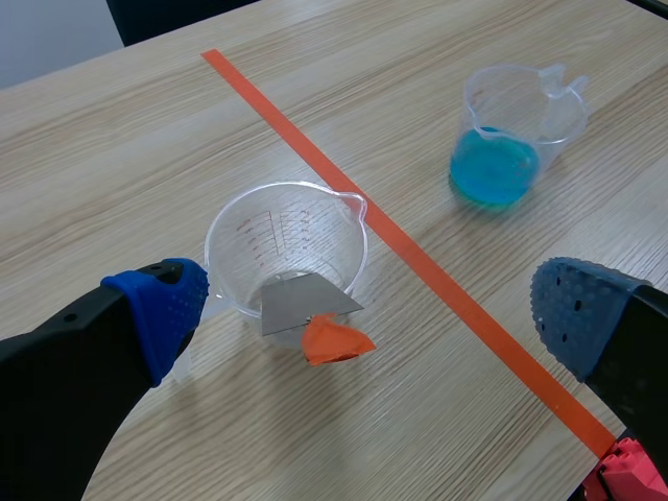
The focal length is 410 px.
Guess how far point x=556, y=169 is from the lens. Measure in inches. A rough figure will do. approx. 16 inches
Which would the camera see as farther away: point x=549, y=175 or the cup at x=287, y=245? point x=549, y=175
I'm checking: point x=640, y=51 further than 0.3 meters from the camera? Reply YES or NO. YES
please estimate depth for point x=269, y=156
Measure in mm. approx. 392 millimeters
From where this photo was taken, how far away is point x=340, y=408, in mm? approx. 273 millimeters
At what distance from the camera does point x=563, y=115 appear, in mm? approx. 333 millimeters
